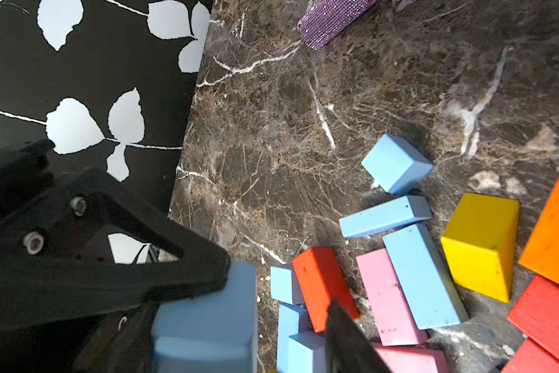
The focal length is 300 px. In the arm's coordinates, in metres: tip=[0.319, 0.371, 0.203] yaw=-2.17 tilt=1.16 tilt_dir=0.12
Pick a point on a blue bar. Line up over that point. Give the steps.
Blue bar: pixel (207, 334)
Going straight down, the gripper lands at: (239, 313)
Gap right in the picture ≈ 0.004 m
Gap up in the picture ≈ -0.004 m
Picture right, in the arm's axes = (cos(yaw), sin(yaw)) = (cos(-2.17), sin(-2.17)) = (-0.564, -0.826)
Picture up, in the arm's axes = (-sin(yaw), cos(yaw)) = (0.826, -0.564)
Move = gap right · picture right + gap up · picture up = 0.004 · (-0.564, -0.826) + (-0.004) · (0.826, -0.564) = (-0.006, -0.001) m
Goal = tip + move = (0.319, 0.371) + (-0.006, -0.001) = (0.313, 0.370) m
Length of the move = √((-0.006)² + (-0.001)²) = 0.006 m
Already lined up (within 0.02 m)? 0.006 < 0.02, so yes
